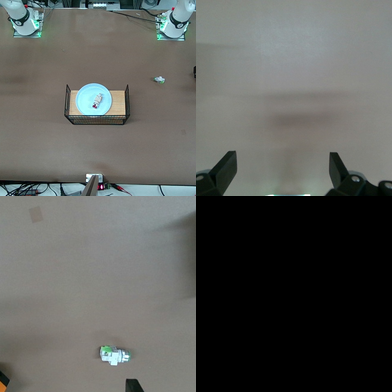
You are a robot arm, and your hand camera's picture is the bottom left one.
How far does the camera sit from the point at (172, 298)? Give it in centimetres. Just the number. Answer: 52.7
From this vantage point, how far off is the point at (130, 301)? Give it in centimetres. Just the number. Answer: 51.8
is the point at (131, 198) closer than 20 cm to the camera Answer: Nope.
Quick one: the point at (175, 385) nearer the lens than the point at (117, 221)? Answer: Nope.
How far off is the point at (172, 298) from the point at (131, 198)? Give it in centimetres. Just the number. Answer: 23.0
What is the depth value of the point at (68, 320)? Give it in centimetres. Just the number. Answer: 51.1
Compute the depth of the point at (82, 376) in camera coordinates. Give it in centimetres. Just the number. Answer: 53.8
